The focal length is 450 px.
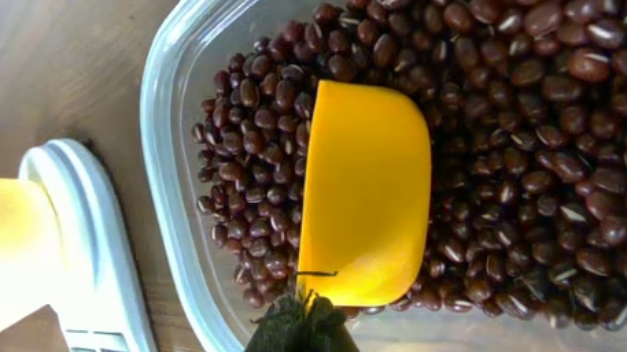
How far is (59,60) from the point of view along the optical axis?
0.392 metres

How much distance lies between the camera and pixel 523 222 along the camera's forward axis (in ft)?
0.355

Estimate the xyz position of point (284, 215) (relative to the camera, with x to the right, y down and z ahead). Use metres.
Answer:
(-0.008, 0.011, 0.130)

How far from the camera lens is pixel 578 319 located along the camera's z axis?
97mm

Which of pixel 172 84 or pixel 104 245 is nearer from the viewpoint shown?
pixel 172 84

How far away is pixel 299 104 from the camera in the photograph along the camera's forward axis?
122mm

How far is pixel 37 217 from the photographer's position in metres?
0.320

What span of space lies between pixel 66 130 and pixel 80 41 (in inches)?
3.58

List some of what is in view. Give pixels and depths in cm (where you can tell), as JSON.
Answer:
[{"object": "scale", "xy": [99, 254], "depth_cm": 32.6}, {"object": "clear tub", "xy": [168, 74]}, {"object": "yellow scoop", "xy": [365, 189], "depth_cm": 10.2}]

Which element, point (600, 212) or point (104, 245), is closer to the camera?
point (600, 212)

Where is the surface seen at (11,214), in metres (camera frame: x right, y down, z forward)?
(-0.211, 0.027, 0.307)

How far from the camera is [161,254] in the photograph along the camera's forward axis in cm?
31.3

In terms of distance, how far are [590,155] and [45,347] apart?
0.641m

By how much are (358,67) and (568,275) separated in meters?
0.071

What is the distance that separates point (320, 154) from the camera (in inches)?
4.01

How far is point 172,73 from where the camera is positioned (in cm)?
13.7

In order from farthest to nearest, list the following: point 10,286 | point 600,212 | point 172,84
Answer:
point 10,286 → point 172,84 → point 600,212

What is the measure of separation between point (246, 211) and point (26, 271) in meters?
0.253
